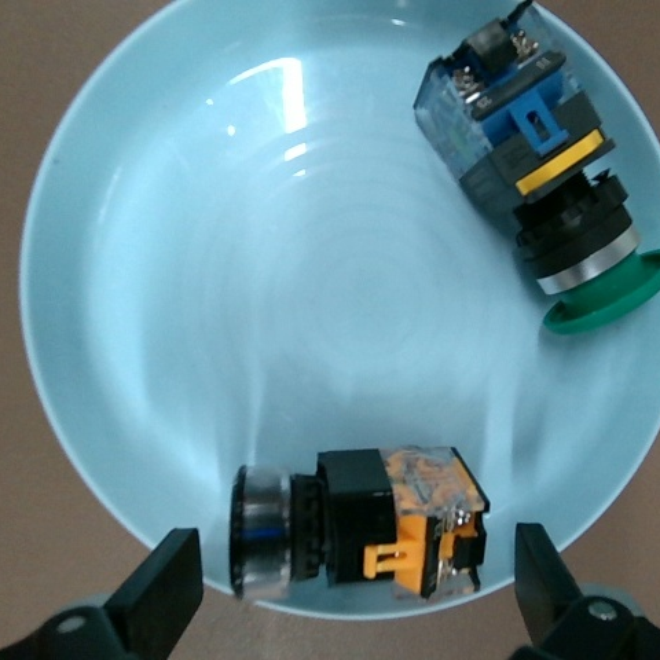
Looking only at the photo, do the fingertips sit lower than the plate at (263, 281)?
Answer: Yes.
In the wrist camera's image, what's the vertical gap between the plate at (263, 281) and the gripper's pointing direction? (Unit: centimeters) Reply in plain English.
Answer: In the end effector frame, the vertical misalignment between the approach axis and the plate is 8 centimetres up.
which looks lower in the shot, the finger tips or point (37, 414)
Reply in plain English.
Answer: The finger tips are lower in the shot.
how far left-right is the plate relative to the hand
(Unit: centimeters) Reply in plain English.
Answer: For the fingers to line up with the plate, the hand should shift 3 centimetres left.
